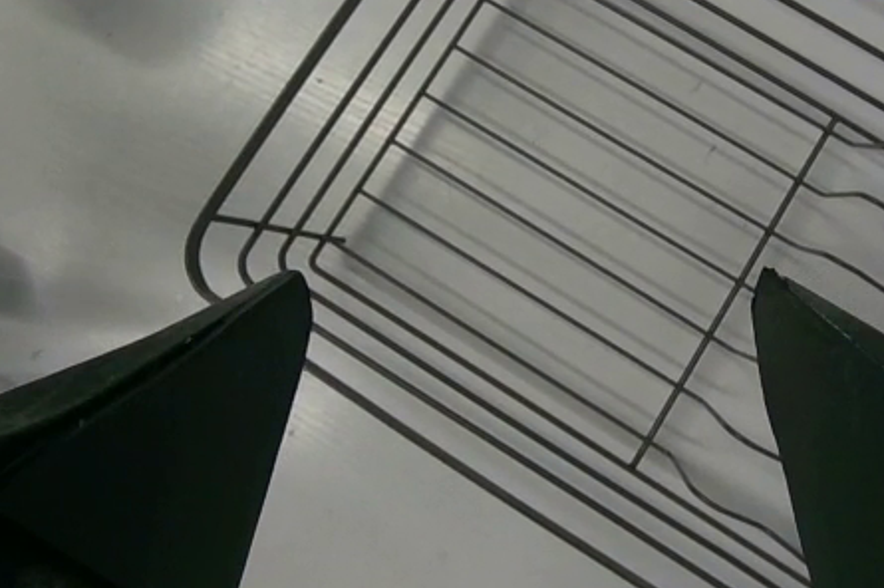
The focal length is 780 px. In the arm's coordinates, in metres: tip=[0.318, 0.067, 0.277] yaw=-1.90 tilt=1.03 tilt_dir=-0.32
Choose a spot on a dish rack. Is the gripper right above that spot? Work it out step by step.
Dish rack: pixel (600, 96)
Spot straight below the gripper: (560, 307)
Offset right in the picture: about 0.022 m
Offset up in the picture: about 0.114 m
Picture right, in the arm's axes = (cos(yaw), sin(yaw)) = (cos(-1.90), sin(-1.90)) = (-0.323, -0.946)
Picture up, in the arm's axes = (-sin(yaw), cos(yaw)) = (0.946, -0.323)
Move = offset right * picture right + offset up * picture up = 0.022 * (-0.323, -0.946) + 0.114 * (0.946, -0.323) = (0.101, -0.058) m
Goal = tip + move = (0.318, 0.067) + (0.101, -0.058) = (0.419, 0.009) m
Length of the move = sqrt(0.101^2 + (-0.058)^2) = 0.116 m
Lined up (within 0.02 m)? 0.116 >= 0.02, so no
